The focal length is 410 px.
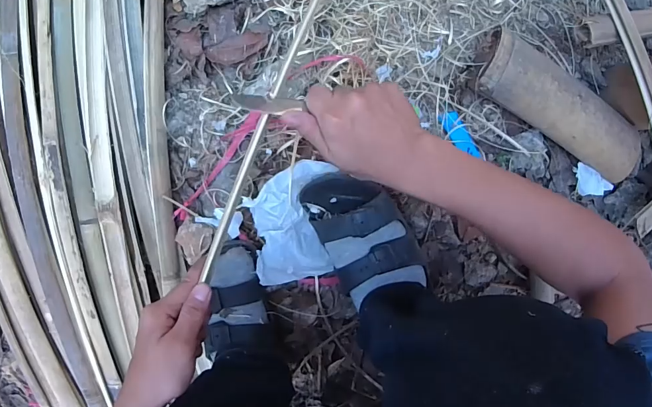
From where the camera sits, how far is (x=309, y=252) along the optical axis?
20.24 inches

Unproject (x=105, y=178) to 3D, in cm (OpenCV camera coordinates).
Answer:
(-27.3, -2.8, 45.3)

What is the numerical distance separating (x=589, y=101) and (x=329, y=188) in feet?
1.17

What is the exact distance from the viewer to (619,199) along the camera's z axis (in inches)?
20.37

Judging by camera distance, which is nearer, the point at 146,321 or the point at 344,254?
the point at 146,321

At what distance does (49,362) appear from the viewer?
18.21 inches

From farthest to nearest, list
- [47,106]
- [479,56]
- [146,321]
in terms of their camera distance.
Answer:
1. [479,56]
2. [47,106]
3. [146,321]

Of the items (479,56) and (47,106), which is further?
(479,56)

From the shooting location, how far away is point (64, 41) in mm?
409

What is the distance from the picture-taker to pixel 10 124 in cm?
40.7

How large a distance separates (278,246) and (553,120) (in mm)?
375

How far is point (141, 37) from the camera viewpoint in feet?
1.49

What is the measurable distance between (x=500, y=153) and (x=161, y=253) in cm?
46.8

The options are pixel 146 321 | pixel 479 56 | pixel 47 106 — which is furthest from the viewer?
pixel 479 56

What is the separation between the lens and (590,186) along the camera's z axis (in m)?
0.50

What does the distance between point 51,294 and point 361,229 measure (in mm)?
416

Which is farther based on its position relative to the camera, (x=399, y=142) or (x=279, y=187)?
(x=279, y=187)

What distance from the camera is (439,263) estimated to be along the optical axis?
0.54 metres

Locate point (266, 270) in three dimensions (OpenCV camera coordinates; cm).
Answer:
(-7.1, 8.2, 48.7)

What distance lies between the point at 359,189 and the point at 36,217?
42.0 cm

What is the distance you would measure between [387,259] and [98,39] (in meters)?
0.45

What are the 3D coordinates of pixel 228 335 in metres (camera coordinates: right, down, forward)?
(-0.116, 0.163, 0.470)

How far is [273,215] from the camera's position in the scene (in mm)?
499
